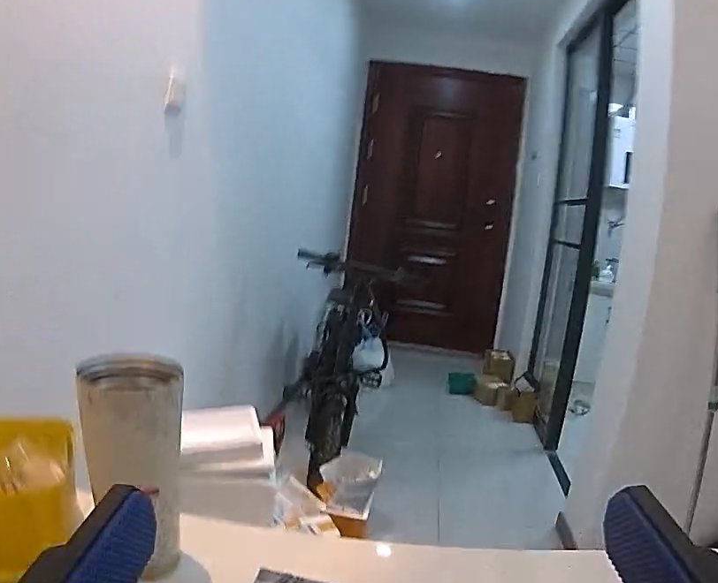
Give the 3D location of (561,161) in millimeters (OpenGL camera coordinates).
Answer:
(1170, 778, -2965)

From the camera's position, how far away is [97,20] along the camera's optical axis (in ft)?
2.780

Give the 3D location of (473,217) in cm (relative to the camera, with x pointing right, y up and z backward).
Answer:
(87.1, 57.1, -407.8)

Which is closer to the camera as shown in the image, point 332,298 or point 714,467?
point 714,467

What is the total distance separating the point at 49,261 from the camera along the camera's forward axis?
33.80 inches

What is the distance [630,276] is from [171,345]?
4.424ft

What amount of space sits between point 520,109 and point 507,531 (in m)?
3.204

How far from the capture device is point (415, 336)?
166.98 inches

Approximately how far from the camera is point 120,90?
38.87 inches

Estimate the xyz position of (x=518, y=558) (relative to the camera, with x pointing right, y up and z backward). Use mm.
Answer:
(150, -251, -453)

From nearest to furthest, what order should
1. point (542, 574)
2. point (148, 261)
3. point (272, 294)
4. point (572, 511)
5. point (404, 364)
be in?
1. point (542, 574)
2. point (148, 261)
3. point (572, 511)
4. point (272, 294)
5. point (404, 364)

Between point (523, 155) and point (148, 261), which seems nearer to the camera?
point (148, 261)

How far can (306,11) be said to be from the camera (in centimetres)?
218.2

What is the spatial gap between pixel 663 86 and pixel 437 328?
303.8 cm

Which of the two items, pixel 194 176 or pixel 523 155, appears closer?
pixel 194 176

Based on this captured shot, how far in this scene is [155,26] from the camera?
1.052 m

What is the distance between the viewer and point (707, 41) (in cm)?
122.3

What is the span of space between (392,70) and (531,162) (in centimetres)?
131.9

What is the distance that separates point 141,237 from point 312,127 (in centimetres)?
162.1

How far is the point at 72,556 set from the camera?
3.01 inches

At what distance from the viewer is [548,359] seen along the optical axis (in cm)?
278.3

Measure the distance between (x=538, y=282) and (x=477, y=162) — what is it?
4.155 feet

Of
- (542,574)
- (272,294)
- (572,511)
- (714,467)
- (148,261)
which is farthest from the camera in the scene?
(272,294)
